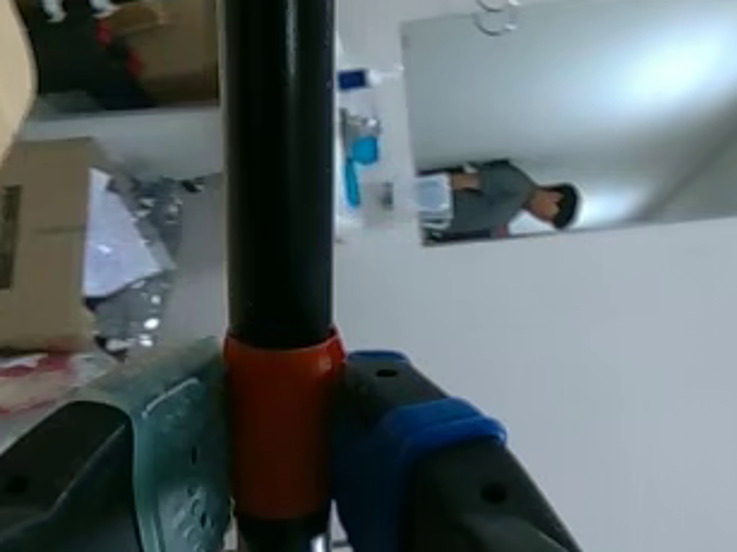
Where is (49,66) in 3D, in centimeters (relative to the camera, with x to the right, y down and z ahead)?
(-76.9, -50.3, 230.2)

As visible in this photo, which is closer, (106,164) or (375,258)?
(106,164)

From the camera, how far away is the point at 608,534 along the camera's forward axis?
2426 mm

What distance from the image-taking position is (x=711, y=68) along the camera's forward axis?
2.484m

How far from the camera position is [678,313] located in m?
2.457

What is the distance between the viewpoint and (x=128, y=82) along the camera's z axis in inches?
96.64

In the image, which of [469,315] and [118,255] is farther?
[469,315]

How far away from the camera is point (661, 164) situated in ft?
8.182

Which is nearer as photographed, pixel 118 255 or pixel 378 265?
pixel 118 255

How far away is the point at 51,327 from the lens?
200.8 cm

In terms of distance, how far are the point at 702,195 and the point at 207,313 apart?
4.366 feet

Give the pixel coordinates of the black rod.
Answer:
[277,70]

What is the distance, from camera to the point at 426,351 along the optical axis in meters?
2.545

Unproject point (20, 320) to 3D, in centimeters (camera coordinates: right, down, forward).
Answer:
(-75.1, 9.7, 202.4)

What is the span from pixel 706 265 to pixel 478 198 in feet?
2.041

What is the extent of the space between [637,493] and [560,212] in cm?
77.0

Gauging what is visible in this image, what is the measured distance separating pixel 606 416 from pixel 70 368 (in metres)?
1.354

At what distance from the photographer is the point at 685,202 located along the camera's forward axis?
97.51 inches
